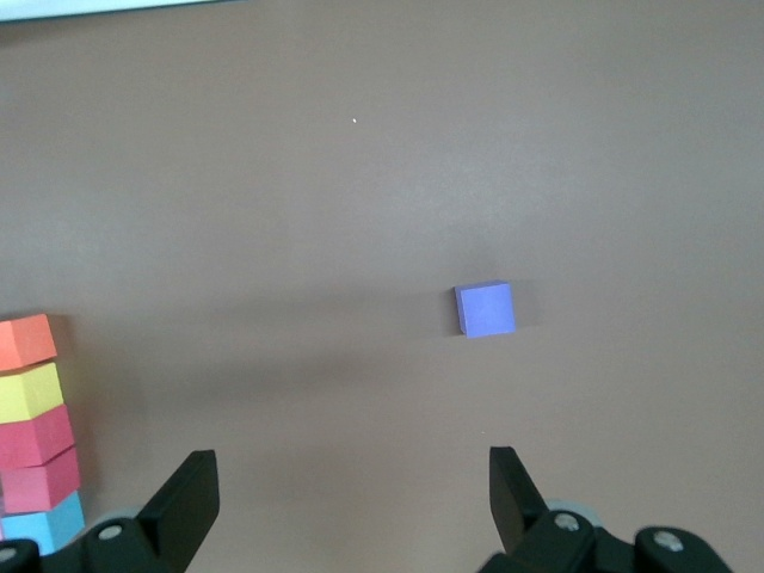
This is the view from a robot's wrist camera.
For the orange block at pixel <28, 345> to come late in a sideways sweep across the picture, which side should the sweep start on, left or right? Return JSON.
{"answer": "right"}

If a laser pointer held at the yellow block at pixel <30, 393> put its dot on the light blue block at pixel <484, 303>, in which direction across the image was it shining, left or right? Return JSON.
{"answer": "right"}

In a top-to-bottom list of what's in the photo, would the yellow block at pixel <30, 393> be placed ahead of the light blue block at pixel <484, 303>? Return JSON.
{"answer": "no"}

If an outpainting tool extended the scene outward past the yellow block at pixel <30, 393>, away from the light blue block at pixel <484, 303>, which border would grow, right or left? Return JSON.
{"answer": "left"}

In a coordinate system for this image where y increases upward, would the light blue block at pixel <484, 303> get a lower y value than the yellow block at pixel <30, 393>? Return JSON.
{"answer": "no"}

